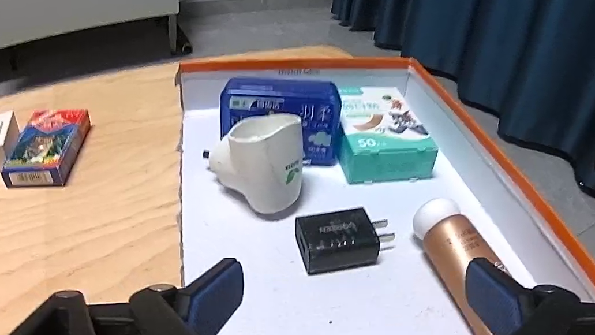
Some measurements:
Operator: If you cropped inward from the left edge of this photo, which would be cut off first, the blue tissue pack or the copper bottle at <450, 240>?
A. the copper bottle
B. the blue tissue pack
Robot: B. the blue tissue pack
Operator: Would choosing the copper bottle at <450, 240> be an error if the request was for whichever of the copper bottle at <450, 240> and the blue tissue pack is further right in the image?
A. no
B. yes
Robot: A. no
